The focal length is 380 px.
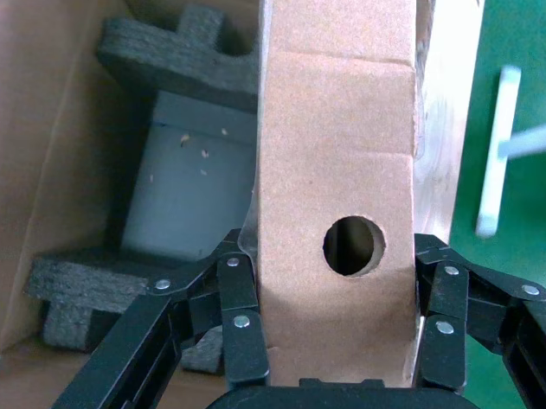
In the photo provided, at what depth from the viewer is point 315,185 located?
0.383ft

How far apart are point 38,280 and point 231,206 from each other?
0.22 m

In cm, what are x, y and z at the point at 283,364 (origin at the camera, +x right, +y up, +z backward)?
(0.3, -4.9, -11.5)

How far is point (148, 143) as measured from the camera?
1.600 feet

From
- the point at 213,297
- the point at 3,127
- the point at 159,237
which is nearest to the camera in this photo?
the point at 213,297

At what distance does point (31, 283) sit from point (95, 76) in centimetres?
22.4

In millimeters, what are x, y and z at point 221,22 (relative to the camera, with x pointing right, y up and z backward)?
(-56, 201, -423)

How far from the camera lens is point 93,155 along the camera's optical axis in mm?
449

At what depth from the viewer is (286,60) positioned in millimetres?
118

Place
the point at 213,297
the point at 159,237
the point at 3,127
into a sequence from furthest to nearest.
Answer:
the point at 159,237 → the point at 3,127 → the point at 213,297

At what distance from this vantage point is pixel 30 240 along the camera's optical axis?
0.38 metres

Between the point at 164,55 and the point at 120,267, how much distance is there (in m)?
0.23

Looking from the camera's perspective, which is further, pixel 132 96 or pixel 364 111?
pixel 132 96

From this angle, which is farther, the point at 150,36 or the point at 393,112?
the point at 150,36

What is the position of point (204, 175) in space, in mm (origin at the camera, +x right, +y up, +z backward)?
(-87, 37, -495)

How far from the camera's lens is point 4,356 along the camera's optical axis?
14.69 inches

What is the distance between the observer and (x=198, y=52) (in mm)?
409

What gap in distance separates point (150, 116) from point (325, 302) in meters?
0.43

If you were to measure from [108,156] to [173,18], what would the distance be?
183 mm

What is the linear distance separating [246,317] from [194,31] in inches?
15.49

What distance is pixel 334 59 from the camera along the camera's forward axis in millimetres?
118

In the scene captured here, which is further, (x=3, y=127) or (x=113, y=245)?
(x=113, y=245)

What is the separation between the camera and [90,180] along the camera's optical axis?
17.73 inches
